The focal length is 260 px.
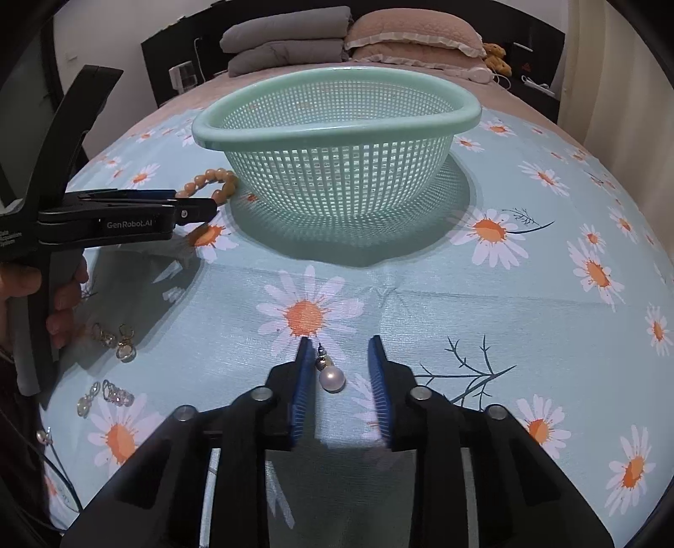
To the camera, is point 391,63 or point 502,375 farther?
point 391,63

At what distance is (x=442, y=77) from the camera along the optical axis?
2.035 feet

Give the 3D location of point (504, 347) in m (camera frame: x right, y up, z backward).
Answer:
(0.086, -0.035, -0.109)

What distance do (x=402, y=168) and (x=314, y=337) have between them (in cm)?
9.8

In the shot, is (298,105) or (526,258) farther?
(298,105)

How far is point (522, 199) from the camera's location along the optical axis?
17.3 cm

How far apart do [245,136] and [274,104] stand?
0.528 ft

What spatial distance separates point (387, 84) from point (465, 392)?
269 mm

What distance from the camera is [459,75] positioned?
68.3cm

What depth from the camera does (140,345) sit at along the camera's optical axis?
11.9 centimetres

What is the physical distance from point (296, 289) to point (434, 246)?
0.085m

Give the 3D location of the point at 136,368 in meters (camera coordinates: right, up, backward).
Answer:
(-0.115, -0.051, -0.110)

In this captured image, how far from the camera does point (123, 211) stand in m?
0.095

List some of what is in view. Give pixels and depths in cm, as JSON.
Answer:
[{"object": "daisy-print cloth", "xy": [527, 295], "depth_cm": 12.3}, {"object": "pearl earring", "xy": [331, 377], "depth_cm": 11.0}]

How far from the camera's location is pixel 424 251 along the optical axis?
0.480ft

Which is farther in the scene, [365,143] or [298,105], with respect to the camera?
[298,105]

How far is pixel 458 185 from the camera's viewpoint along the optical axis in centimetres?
18.7

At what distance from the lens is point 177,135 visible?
1.054 feet
